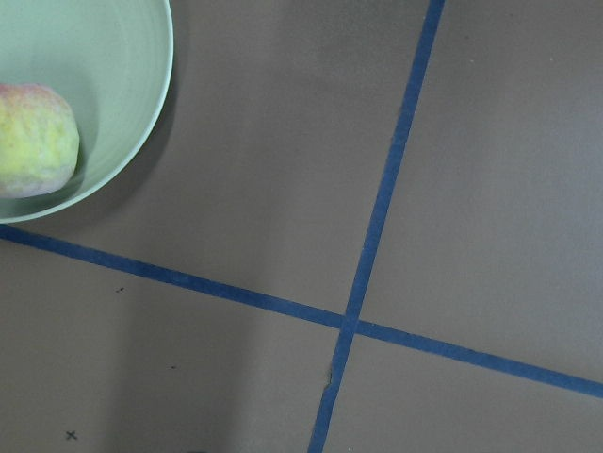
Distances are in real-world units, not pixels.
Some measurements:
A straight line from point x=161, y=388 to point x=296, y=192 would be 17 centimetres long.
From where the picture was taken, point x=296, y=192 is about 30 centimetres away.
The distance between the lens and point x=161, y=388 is 30 centimetres.
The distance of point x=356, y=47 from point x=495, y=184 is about 14 centimetres.
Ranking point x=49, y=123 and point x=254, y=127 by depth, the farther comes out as point x=254, y=127.
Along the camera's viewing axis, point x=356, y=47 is 30 centimetres out.
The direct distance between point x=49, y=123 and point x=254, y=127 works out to 12 centimetres.
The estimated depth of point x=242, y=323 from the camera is 30 centimetres.
